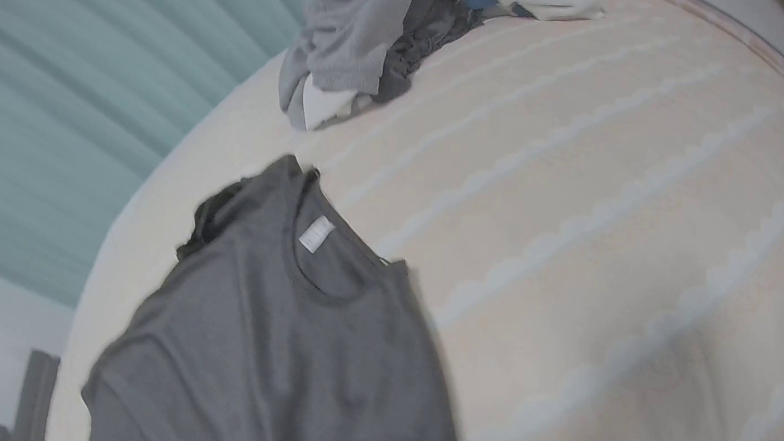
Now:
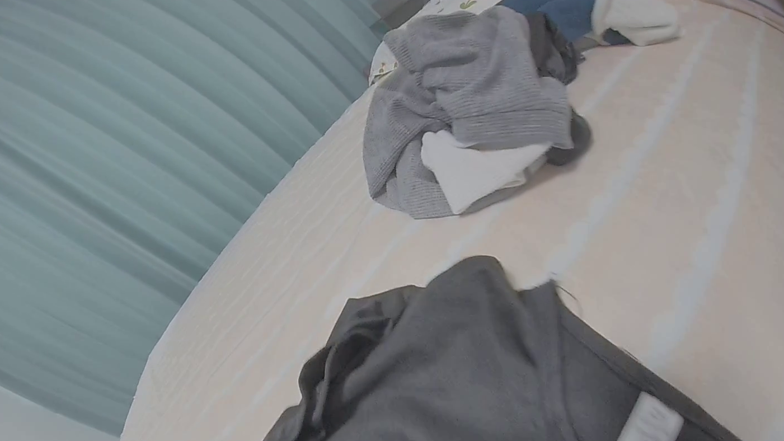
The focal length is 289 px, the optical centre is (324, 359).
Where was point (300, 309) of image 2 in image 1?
[221, 183]
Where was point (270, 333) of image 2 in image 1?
[201, 199]
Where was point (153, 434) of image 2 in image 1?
[112, 282]
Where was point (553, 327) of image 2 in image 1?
[303, 189]
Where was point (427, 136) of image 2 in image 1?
[310, 76]
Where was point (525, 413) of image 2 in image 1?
[277, 226]
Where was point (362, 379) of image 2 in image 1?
[224, 214]
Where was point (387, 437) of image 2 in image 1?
[229, 242]
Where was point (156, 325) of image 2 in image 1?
[121, 199]
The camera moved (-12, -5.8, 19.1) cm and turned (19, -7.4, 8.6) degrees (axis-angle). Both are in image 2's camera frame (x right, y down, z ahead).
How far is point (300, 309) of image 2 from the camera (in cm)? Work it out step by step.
Same point in image 1: (221, 183)
Lens distortion: too large to triangulate
Estimated depth ≈ 34.8 cm
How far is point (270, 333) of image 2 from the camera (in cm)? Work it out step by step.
Same point in image 1: (201, 199)
Lens distortion: too large to triangulate
Estimated depth ≈ 37.9 cm
